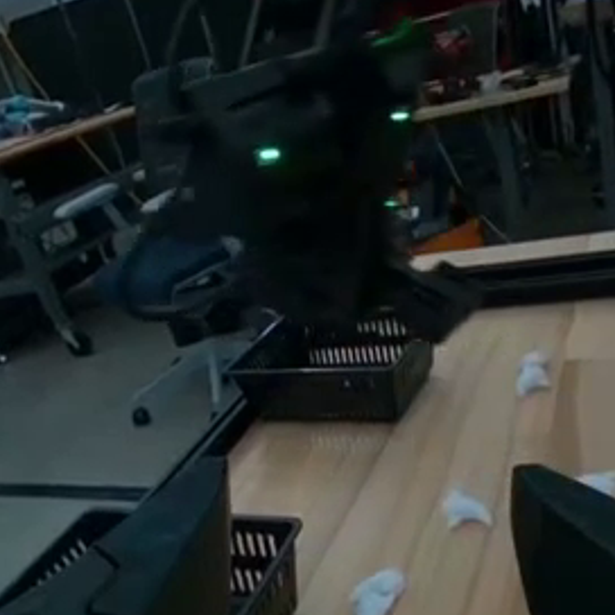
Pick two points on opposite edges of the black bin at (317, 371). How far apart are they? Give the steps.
Real size ≈ 16.1 cm
Opposite edges: (231, 370), (430, 370)
Size in the image = 430 - 231 = 199 px
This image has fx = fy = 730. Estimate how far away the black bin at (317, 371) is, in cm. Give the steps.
Distance from the camera = focal length · real size / size in the image = 730 · 16.1 / 199 = 59.1 cm
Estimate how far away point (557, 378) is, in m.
0.56
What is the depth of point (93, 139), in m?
3.58
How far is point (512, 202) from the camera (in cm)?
306.5
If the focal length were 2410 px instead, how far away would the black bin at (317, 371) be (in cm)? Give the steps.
Distance from the camera = focal length · real size / size in the image = 2410 · 16.1 / 199 = 195.0 cm
